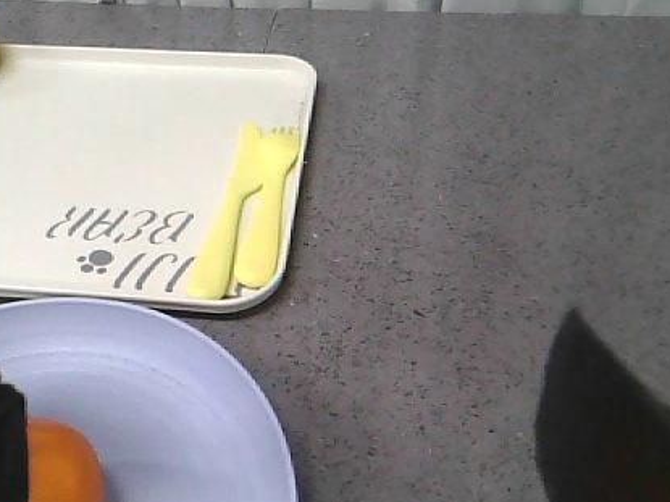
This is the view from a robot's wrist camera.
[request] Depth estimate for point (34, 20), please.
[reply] 26.1 in
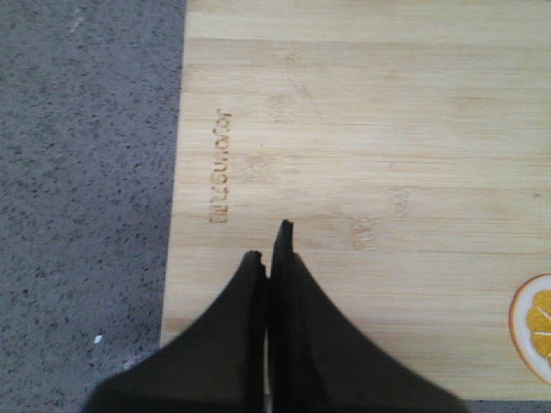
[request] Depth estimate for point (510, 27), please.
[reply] 10.8 in
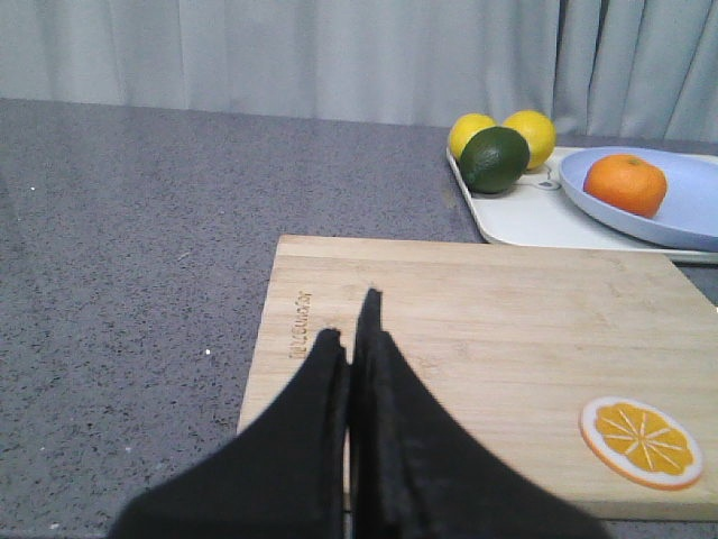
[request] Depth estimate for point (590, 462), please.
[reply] 10.8 in
